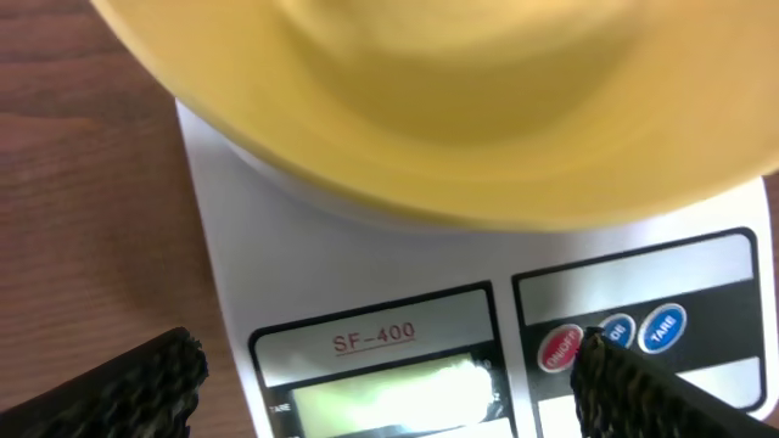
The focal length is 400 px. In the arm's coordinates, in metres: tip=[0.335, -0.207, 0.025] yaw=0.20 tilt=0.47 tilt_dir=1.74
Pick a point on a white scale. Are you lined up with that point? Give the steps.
White scale: pixel (244, 280)
Where the gripper would land: (387, 343)
Offset right in the image ~ -0.039 m
Offset up in the image ~ 0.018 m
Image right, in the arm's axes = (cos(yaw), sin(yaw)) = (cos(0.20), sin(0.20)) = (0.980, 0.199)
Image up, in the arm's axes = (-sin(yaw), cos(yaw)) = (-0.199, 0.980)
Move = offset right * image right + offset up * image up = -0.039 * (0.980, 0.199) + 0.018 * (-0.199, 0.980) = (-0.042, 0.010) m
Goal = tip + move = (0.335, -0.207) + (-0.042, 0.010) = (0.293, -0.197) m
Distance to move = sqrt((-0.042)**2 + 0.010**2) = 0.043 m
Lined up (within 0.02 m)? 0.043 >= 0.02, so no
